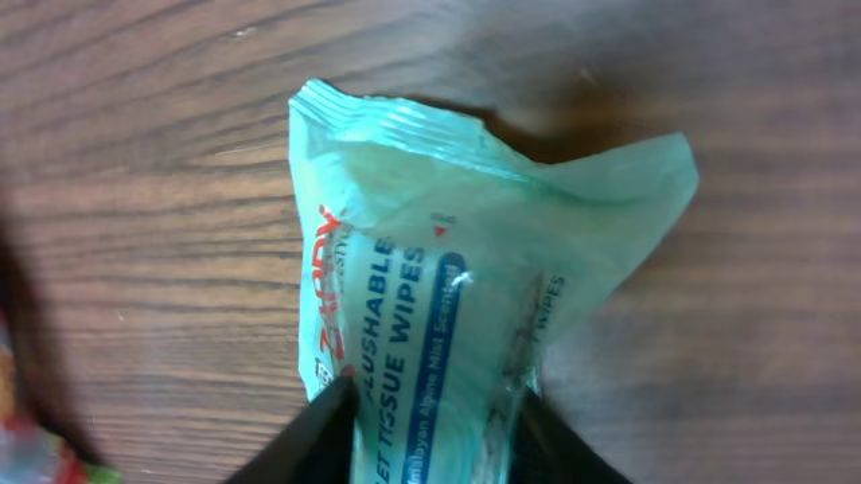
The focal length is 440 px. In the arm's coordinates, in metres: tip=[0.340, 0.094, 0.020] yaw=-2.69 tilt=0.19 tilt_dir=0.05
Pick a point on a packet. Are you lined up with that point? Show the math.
Packet: at (474, 244)
Spot straight below the gripper: (425, 400)
Error right in the picture ≈ 0.009 m
Error up in the picture ≈ 0.038 m
Picture right, in the arm's axes = (cos(yaw), sin(yaw)) = (cos(-2.69), sin(-2.69)) = (-0.900, -0.436)
Picture up, in the arm's axes = (-sin(yaw), cos(yaw)) = (0.436, -0.900)
Move = error right × picture right + error up × picture up = 0.009 × (-0.900, -0.436) + 0.038 × (0.436, -0.900) = (0.008, -0.038) m
Target = tip + move = (0.340, 0.094) + (0.008, -0.038) = (0.348, 0.056) m
Distance to move = √(0.008² + (-0.038)²) = 0.039 m
Lined up (within 0.02 m)? 0.039 ≥ 0.02, so no
